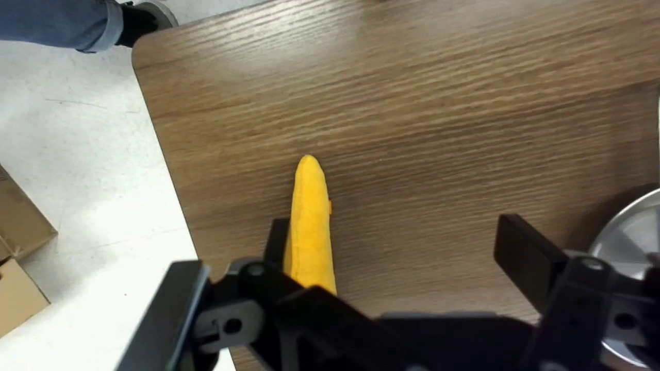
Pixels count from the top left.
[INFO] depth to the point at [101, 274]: 112.8 centimeters
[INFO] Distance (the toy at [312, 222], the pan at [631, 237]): 23.0 centimeters
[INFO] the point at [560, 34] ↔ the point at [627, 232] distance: 14.7 centimeters
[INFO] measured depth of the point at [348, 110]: 26.0 centimeters
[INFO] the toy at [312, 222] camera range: 22.4 centimeters
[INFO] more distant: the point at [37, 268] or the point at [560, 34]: the point at [37, 268]
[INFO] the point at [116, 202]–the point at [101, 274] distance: 24.5 centimeters
